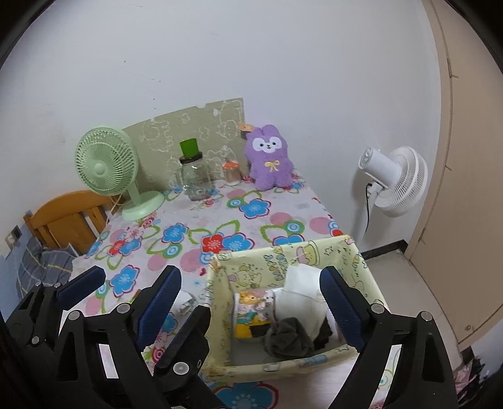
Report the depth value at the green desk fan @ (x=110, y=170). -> about 41.6 cm
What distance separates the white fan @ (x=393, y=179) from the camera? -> about 55.3 cm
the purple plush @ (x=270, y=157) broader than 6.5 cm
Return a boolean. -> true
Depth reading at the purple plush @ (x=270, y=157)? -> about 56.0 cm
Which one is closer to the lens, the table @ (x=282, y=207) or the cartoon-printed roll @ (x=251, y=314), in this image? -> the cartoon-printed roll
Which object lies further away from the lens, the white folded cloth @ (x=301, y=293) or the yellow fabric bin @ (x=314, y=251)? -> the yellow fabric bin
